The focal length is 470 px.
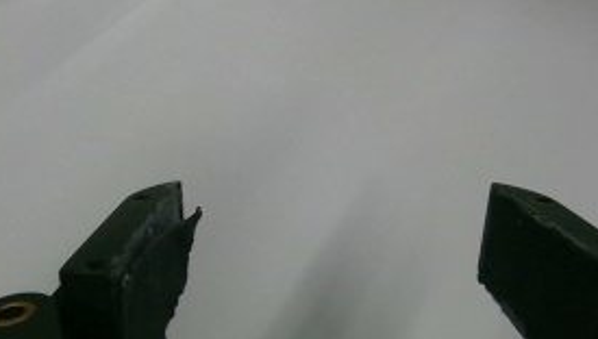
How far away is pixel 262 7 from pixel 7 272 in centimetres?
17.2

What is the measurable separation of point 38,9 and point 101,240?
0.687 feet

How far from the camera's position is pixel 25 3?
0.776ft

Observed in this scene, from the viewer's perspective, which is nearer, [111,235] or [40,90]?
[111,235]

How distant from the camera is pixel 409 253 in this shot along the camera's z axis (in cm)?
18.4

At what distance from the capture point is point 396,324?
168mm

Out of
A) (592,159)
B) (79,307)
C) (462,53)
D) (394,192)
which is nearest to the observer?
(79,307)

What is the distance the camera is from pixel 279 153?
203mm

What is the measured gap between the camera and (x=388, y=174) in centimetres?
20.3

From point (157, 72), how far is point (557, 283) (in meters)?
0.190

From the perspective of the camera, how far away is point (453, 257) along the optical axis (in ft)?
0.606

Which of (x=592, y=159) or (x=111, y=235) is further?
(x=592, y=159)

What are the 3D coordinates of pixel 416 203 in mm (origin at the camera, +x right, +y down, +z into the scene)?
(49, 14, 196)

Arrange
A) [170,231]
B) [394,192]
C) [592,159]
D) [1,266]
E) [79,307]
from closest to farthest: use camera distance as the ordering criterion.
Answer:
[79,307] < [170,231] < [1,266] < [394,192] < [592,159]

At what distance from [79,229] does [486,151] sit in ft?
0.572

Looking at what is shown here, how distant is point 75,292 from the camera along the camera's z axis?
0.214 feet

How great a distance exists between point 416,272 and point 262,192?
6.8 cm

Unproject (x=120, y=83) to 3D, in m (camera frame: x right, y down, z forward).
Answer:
(-0.081, -0.039, 0.215)

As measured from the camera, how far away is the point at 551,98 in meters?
0.237

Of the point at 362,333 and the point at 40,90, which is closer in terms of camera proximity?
the point at 362,333

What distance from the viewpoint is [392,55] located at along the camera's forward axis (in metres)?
0.242

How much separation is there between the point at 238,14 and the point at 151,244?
0.192m

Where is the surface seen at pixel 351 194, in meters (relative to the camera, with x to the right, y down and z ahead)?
(0.022, 0.010, 0.195)
